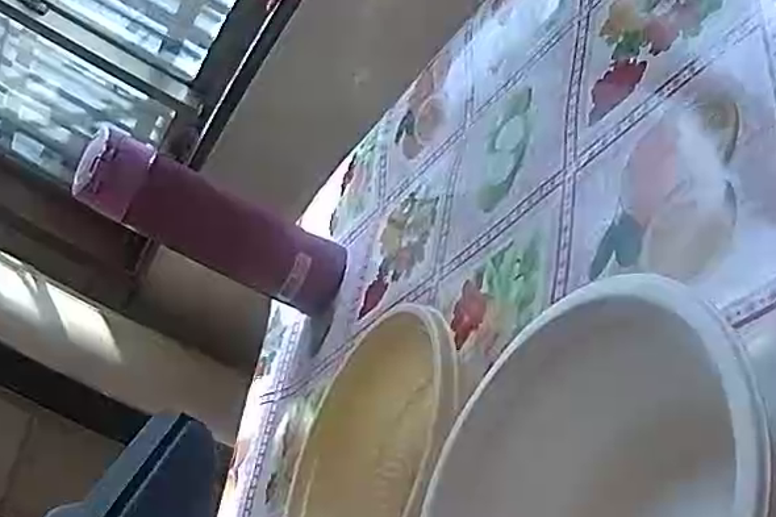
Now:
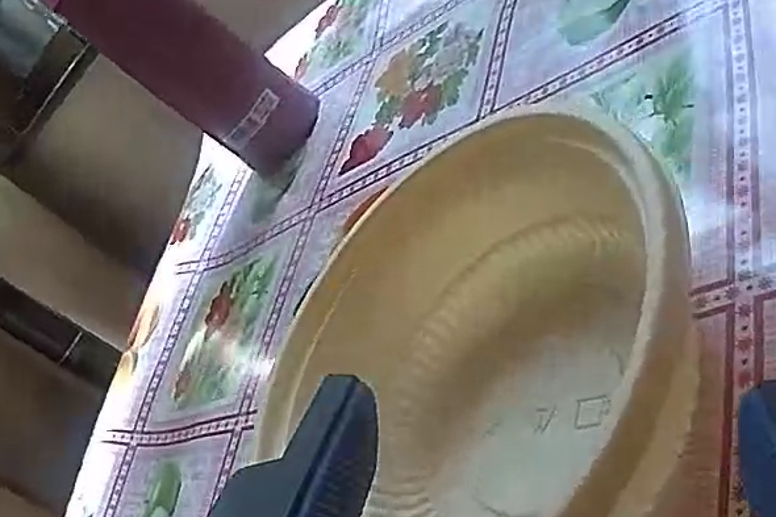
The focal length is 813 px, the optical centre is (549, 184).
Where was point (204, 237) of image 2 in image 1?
[277, 372]
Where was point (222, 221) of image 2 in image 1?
[288, 359]
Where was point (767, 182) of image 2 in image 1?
hidden
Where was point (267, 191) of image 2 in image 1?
[317, 331]
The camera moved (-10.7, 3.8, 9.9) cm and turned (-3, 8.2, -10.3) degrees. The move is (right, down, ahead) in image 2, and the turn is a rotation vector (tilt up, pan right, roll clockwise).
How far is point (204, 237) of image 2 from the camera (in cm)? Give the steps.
Same point in image 1: (277, 372)
Lens distortion: too large to triangulate
Depth ~ 50.2 cm
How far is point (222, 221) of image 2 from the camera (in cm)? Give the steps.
Same point in image 1: (288, 359)
Lens distortion: too large to triangulate
Depth ~ 50.4 cm
